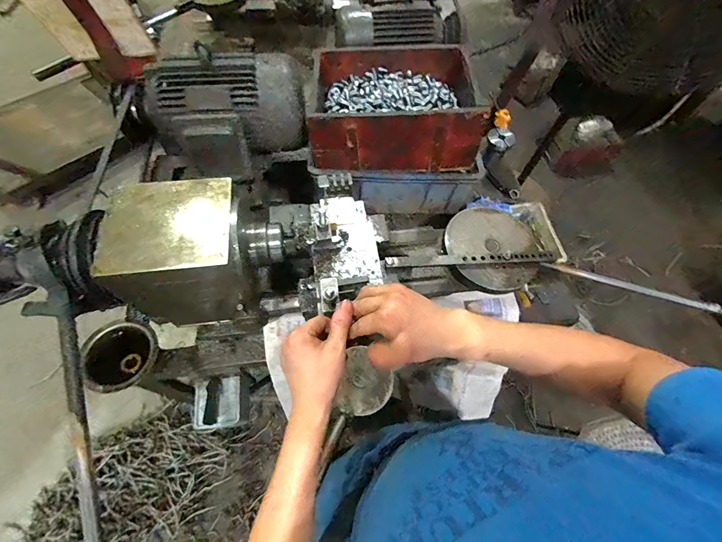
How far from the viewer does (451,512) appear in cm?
26.4

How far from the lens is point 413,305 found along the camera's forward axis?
34.6 centimetres

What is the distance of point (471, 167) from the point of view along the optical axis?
77.1 cm

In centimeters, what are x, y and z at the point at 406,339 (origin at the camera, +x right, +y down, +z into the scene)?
(4.5, 6.8, 33.9)

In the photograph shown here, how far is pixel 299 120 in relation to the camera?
2.342 ft

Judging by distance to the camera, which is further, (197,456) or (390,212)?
(197,456)

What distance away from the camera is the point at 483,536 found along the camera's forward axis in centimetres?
22.6

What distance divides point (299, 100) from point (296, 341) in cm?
53.6

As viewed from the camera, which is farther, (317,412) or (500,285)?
(500,285)

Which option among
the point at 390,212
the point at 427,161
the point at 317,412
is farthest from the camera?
the point at 390,212

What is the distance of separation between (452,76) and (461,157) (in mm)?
213

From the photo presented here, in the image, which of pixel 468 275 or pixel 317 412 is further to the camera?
pixel 468 275

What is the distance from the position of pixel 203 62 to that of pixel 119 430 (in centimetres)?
123.8

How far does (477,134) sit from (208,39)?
1.128 meters

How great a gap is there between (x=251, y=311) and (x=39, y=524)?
116.1cm

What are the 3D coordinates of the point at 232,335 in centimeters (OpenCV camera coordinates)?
(-26.7, 13.6, 71.3)

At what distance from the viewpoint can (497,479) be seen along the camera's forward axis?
0.882 ft

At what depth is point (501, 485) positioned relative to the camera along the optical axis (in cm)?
26.1

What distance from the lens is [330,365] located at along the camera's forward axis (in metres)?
0.351

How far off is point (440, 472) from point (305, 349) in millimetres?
171

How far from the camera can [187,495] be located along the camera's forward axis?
116.0 cm

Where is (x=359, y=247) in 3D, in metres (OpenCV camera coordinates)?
(-0.001, -0.041, 0.599)

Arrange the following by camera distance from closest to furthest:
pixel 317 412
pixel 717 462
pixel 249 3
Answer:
pixel 717 462
pixel 317 412
pixel 249 3
